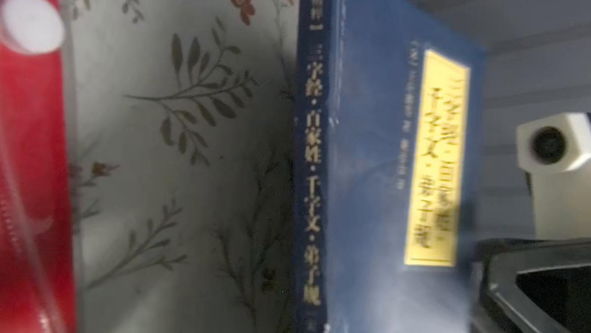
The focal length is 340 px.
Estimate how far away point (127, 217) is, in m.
0.106
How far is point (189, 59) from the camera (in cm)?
13.1
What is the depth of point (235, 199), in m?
0.149
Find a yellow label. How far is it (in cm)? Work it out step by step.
Location: (431, 227)
Edges: (429, 265), (446, 58)
Apparent size = √((446 - 429)² + (265 - 58)²) = 208 px
Real size ≈ 9.0 cm
Distance from the camera = focal length · real size / apparent size = 340 · 9.0 / 208 = 14.7 cm
